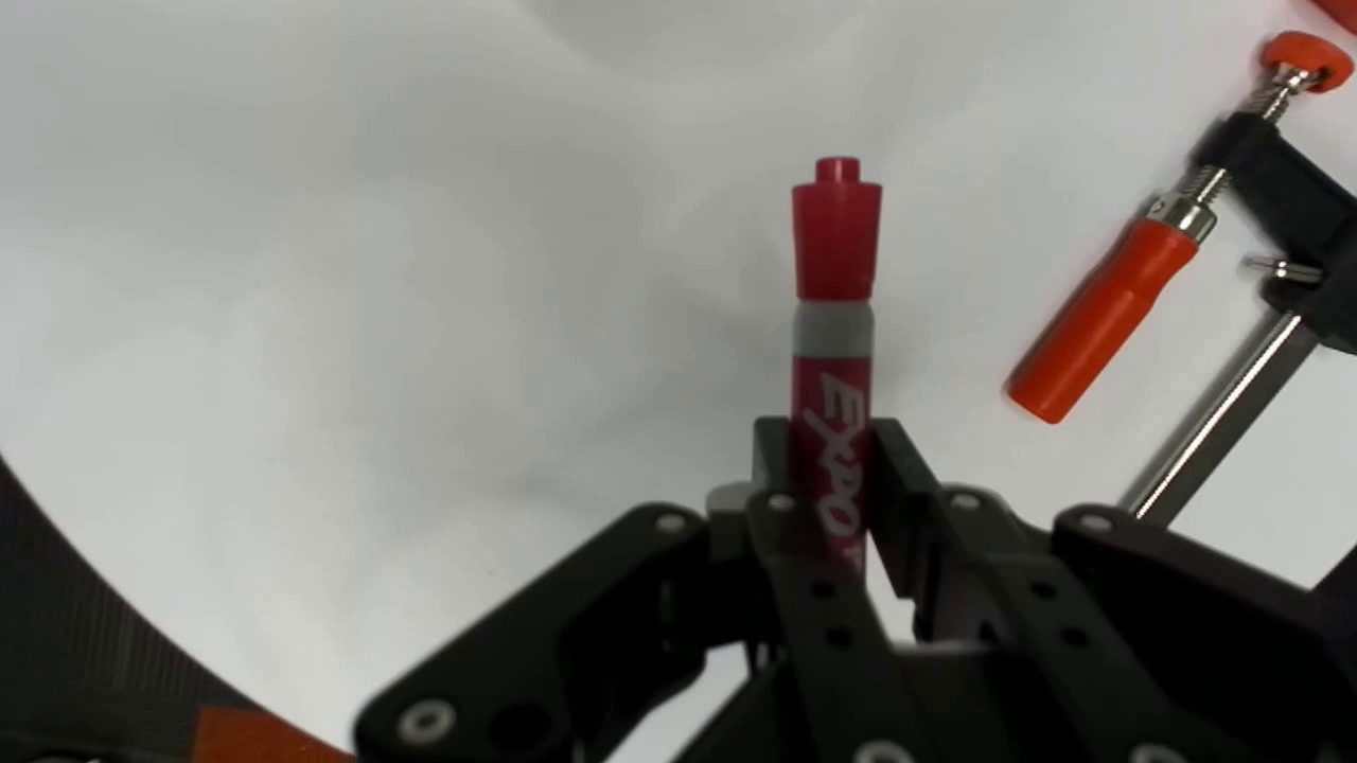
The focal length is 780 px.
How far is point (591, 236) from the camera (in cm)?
26.9
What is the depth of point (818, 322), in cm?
15.5
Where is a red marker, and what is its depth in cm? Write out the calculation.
Pixel: (836, 249)
Edge pixels: (793, 363), (871, 366)
Span in the image = √((871 − 793)² + (366 − 363)²) = 78 px
Real span ≈ 1.6 cm
Distance = focal length × real span ÷ span in the image = 780 × 1.6 ÷ 78 = 16.0 cm
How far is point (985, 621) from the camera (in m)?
0.101
